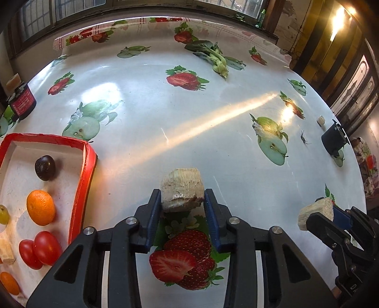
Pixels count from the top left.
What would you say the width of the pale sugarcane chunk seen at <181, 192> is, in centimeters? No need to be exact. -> about 3 cm
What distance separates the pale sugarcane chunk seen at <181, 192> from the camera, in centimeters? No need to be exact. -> about 10 cm
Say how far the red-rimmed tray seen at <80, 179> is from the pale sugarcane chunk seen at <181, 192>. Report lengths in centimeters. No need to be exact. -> about 8 cm
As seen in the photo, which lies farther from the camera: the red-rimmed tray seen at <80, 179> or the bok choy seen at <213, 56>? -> the bok choy
